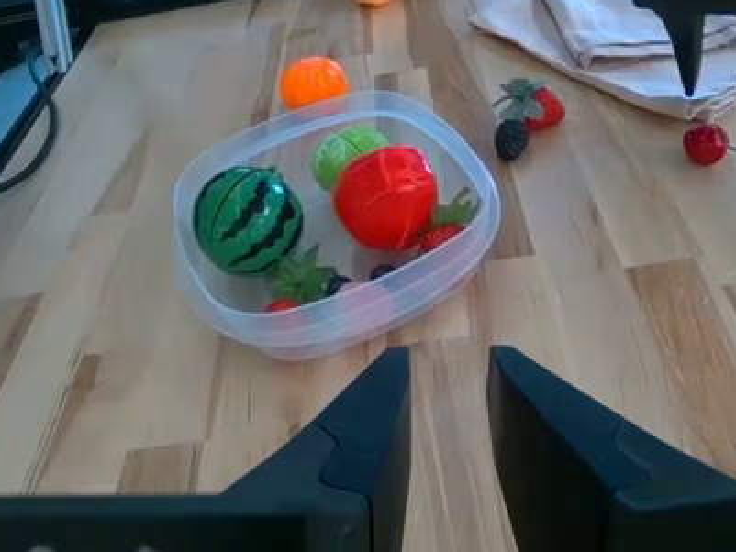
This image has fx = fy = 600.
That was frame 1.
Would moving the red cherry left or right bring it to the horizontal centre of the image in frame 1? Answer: left
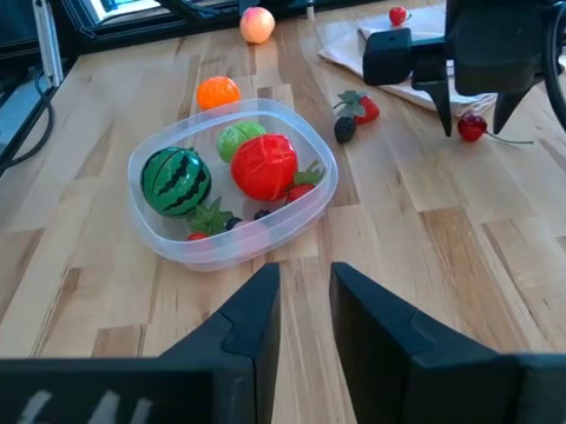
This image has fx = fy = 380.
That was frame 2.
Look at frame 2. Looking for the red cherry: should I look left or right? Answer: right
